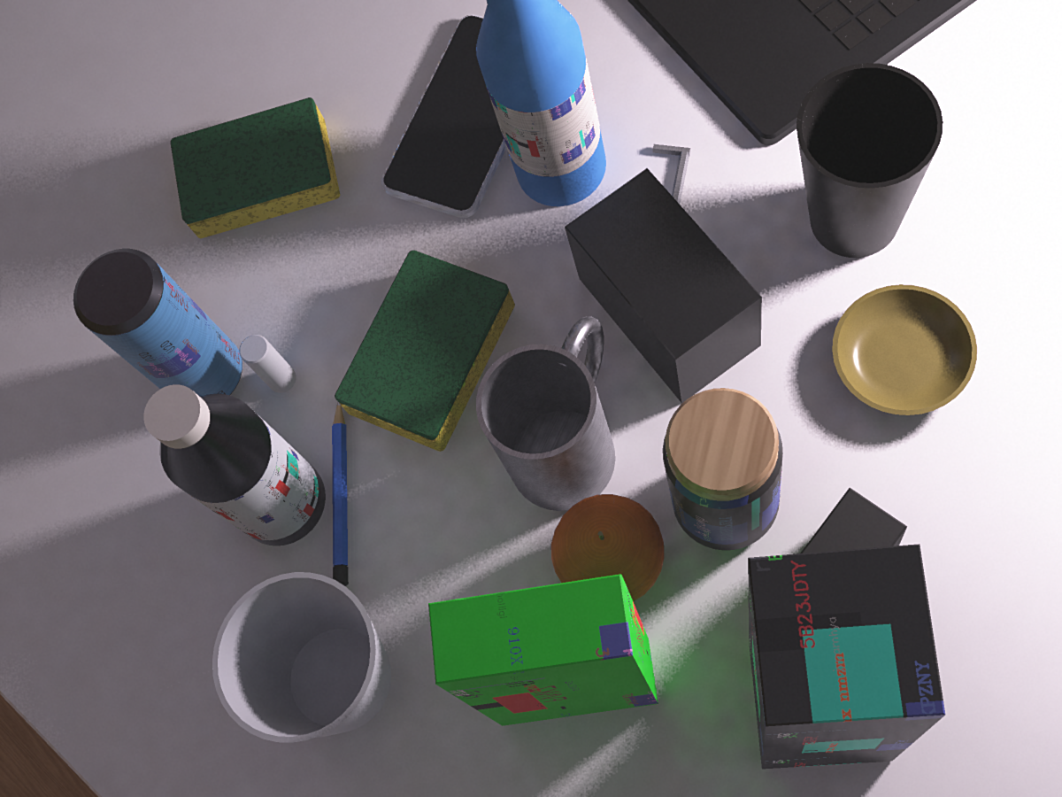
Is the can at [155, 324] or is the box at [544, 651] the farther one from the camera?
can
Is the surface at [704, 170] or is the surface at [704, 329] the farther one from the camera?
surface at [704, 170]
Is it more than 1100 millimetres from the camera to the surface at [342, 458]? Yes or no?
no
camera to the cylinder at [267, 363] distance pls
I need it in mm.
817
